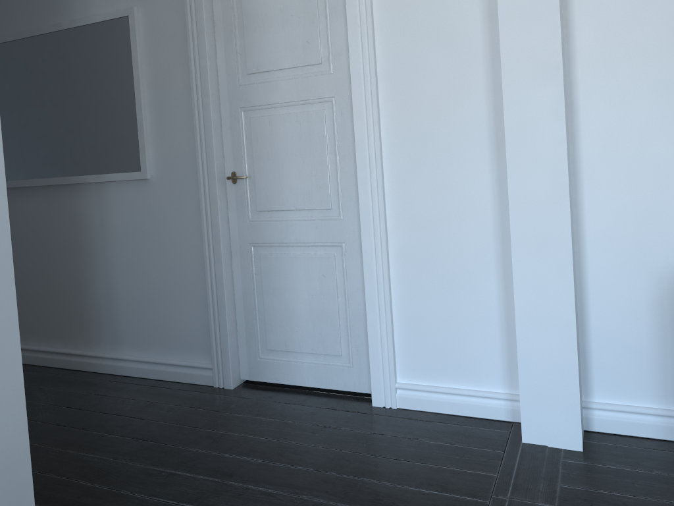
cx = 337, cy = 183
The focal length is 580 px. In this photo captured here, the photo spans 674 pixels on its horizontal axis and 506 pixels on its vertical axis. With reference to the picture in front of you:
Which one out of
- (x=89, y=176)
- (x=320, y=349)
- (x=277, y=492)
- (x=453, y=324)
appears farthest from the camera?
(x=89, y=176)

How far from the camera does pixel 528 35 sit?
2.21 m

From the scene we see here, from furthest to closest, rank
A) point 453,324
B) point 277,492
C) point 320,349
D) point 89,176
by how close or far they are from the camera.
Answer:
point 89,176, point 320,349, point 453,324, point 277,492

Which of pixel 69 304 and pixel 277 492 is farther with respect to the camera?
pixel 69 304

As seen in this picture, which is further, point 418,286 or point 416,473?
point 418,286

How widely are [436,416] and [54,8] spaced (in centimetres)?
313

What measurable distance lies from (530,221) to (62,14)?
2920 mm

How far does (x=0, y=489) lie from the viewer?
1.64 meters

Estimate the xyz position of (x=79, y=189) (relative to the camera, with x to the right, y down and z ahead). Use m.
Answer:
(-1.55, 0.03, 3.49)

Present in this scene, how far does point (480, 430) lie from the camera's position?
245 cm

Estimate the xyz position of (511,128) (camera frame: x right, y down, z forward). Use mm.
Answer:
(679, -214, 2260)

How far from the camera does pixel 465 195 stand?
2.55m

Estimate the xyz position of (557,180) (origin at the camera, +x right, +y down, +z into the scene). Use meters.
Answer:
(0.84, -0.01, 2.20)

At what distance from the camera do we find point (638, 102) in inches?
88.7

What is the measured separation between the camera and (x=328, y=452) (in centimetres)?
235

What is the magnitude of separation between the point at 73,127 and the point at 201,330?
4.71 ft

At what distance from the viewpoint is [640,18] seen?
223 cm

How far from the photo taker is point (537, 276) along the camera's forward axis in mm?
2254

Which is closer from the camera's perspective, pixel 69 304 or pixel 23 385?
pixel 23 385

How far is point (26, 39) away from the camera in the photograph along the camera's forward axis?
3.57 m

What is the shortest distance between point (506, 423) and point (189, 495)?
1329mm

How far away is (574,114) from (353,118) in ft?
3.26

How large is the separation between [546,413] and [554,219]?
767mm
